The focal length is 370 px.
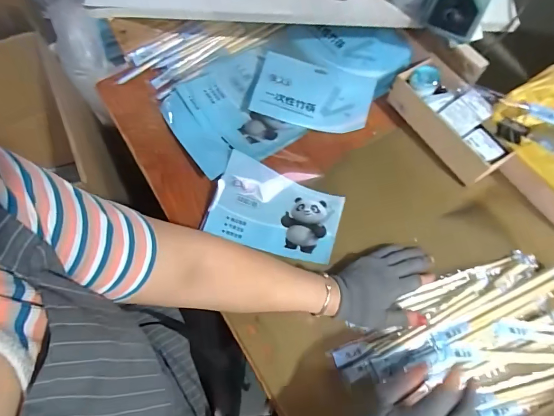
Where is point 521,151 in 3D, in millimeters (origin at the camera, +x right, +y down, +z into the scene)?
(363, -84, 544)

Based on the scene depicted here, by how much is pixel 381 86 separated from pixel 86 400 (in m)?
0.609

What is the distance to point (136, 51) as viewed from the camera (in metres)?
0.677

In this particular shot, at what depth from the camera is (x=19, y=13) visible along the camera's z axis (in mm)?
1027

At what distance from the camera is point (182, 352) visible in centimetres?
52.3

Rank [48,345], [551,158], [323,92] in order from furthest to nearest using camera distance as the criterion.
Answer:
[323,92]
[551,158]
[48,345]

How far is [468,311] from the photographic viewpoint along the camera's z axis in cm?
49.1

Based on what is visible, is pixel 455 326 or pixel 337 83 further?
pixel 337 83

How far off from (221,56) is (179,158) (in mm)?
216

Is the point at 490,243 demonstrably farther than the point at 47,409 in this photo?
Yes

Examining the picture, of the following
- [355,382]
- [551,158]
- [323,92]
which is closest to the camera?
[355,382]

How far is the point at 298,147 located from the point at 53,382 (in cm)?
47.9

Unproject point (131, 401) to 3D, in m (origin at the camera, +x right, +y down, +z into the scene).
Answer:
(-0.110, 0.146, 0.279)

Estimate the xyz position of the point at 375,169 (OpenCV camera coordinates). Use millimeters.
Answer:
(162, -63, 605)

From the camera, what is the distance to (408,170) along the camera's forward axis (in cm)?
59.5

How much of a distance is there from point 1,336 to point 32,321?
20 mm

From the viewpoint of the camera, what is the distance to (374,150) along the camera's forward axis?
61.8 centimetres

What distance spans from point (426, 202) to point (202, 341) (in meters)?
0.408

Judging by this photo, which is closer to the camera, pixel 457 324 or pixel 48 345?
pixel 48 345

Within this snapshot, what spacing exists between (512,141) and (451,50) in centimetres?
17.1

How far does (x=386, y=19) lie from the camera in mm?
587

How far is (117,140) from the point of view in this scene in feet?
3.029

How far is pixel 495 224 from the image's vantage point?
1.878 feet
